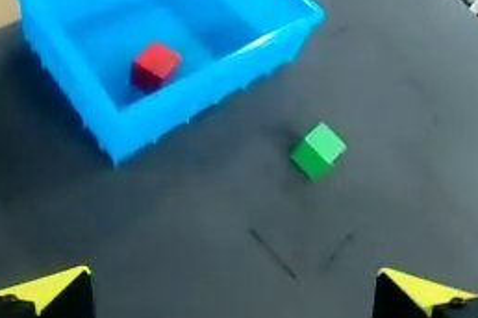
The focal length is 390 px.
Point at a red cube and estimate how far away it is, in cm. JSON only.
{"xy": [156, 67], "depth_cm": 30.5}
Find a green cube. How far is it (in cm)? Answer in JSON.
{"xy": [317, 148], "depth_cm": 31.1}
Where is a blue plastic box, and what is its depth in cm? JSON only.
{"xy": [108, 30], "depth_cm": 34.6}
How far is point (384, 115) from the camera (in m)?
0.400
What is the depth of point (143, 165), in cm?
29.1
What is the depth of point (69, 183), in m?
0.266
